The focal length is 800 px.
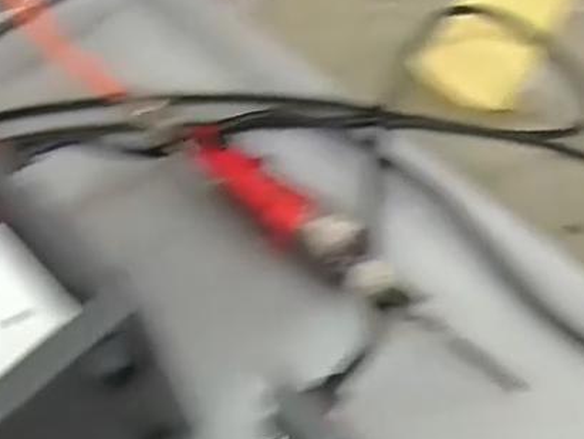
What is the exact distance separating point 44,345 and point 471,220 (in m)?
0.300

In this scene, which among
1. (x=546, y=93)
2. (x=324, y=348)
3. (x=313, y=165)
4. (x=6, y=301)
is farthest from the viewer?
(x=546, y=93)

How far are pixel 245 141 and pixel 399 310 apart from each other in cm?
15.3

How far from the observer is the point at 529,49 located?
27.15 inches

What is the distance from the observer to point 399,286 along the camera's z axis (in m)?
0.467

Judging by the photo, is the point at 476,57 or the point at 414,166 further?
the point at 476,57

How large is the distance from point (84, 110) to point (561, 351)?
0.332 metres

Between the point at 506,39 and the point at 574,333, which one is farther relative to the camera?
the point at 506,39

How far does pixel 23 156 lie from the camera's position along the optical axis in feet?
1.483

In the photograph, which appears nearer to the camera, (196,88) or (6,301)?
(6,301)

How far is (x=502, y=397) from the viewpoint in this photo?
0.439 m

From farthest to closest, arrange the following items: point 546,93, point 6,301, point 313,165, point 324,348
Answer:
point 546,93 > point 313,165 > point 324,348 > point 6,301

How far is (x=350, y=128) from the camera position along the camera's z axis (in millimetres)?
549

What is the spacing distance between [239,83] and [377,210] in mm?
146

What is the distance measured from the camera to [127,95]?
548 mm

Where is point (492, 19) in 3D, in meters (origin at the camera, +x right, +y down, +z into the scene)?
(0.177, -0.177, 0.698)

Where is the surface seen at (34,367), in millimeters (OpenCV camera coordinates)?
(-97, 56, 304)

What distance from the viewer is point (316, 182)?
0.518 m

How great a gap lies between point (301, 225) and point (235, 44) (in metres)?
0.212

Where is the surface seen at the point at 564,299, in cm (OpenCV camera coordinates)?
(16.3, 4.7, 48.5)

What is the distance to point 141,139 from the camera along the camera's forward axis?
0.513m

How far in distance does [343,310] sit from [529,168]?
0.199m

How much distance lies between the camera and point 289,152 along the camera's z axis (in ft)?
1.731
